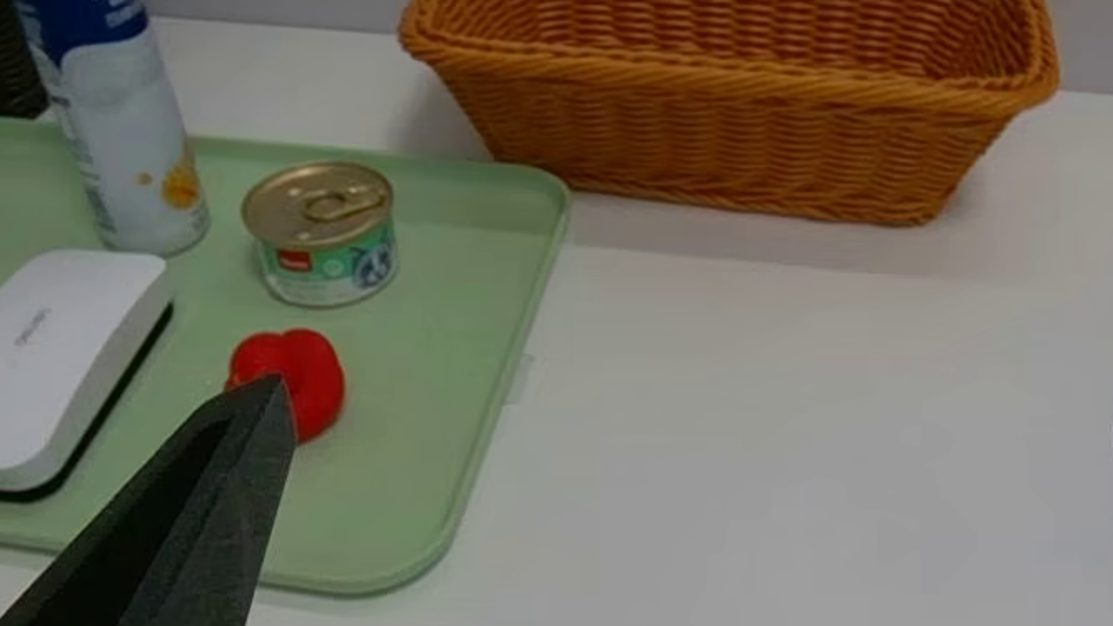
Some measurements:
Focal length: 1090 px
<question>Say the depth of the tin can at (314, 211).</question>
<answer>466 mm.</answer>
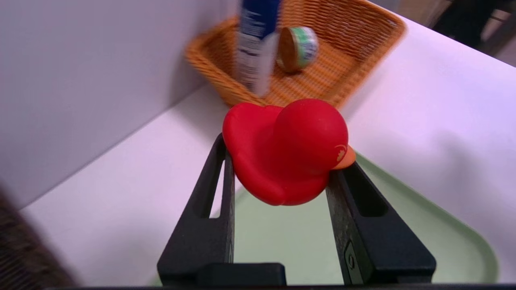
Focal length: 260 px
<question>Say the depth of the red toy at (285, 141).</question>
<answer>91 mm.</answer>
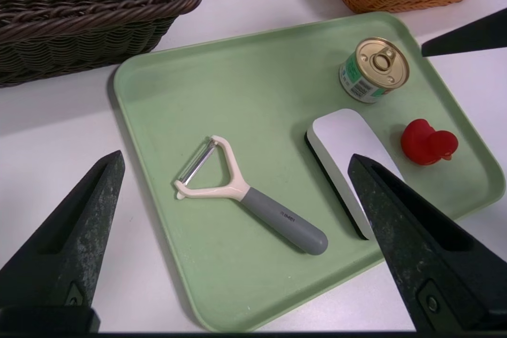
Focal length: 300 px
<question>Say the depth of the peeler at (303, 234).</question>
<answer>260 mm.</answer>
